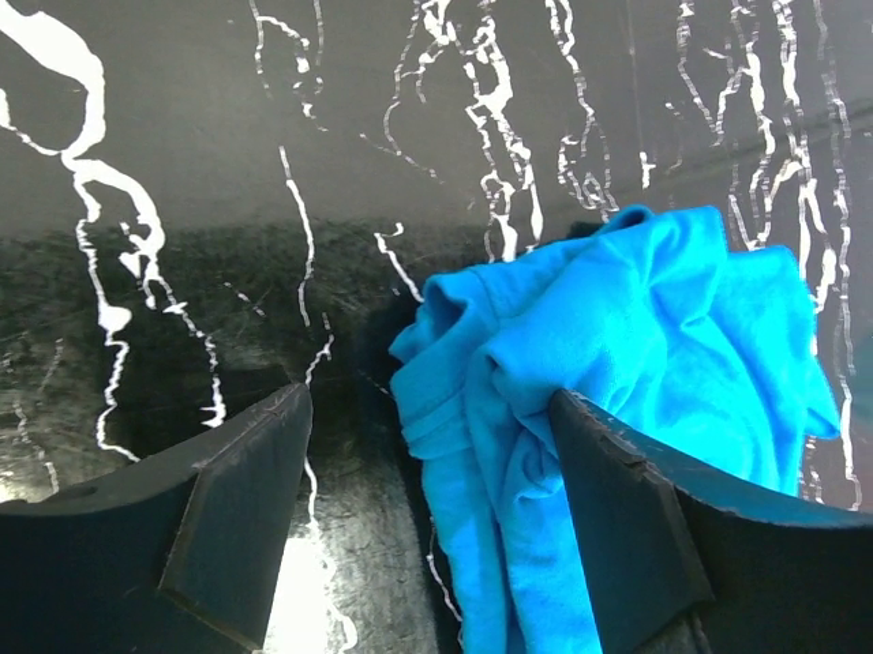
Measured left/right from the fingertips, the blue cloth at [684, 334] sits 3.5 inches to the right.
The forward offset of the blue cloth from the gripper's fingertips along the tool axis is 1.6 inches.
